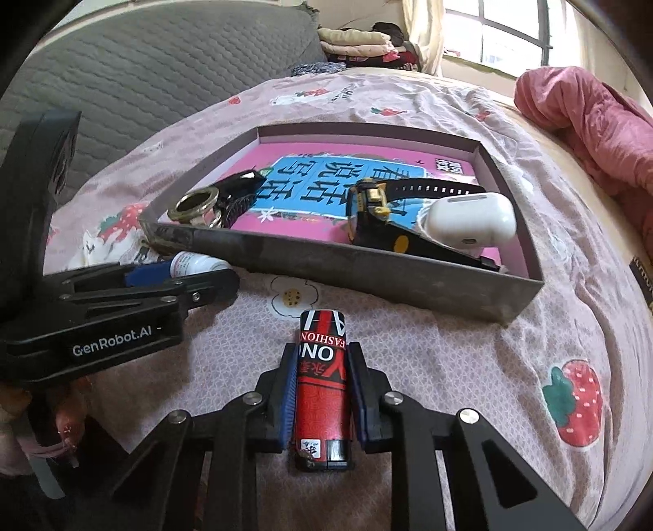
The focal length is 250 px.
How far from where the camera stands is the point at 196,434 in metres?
0.060

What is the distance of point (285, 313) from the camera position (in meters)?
0.143

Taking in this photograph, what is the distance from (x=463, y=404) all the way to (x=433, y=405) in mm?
17

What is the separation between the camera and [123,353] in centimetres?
6.7

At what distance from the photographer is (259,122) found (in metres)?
0.394

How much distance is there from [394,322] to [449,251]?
0.163 feet

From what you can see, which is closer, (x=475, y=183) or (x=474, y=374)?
(x=474, y=374)

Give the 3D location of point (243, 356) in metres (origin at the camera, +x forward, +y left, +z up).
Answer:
(0.128, 0.044, -0.039)

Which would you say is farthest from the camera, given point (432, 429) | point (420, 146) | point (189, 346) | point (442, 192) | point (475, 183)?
point (420, 146)

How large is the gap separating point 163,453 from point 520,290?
0.534 feet

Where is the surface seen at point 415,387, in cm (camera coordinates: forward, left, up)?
(11.1, -4.5, -5.0)

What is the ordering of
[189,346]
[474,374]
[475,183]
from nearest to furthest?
[474,374]
[189,346]
[475,183]

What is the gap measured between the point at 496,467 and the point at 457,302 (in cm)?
9.4

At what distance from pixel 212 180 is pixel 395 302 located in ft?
0.791

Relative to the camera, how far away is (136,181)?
28.7 centimetres

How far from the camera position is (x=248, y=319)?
142mm

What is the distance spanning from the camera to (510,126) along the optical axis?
311 mm

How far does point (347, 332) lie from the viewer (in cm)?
13.4

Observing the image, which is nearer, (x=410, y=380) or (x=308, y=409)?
(x=308, y=409)

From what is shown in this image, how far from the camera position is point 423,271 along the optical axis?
0.115 m

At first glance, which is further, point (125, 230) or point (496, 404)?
point (125, 230)

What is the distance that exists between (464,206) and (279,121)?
398 mm

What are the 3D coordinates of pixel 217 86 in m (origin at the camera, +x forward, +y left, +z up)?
(0.647, 0.398, 0.743)
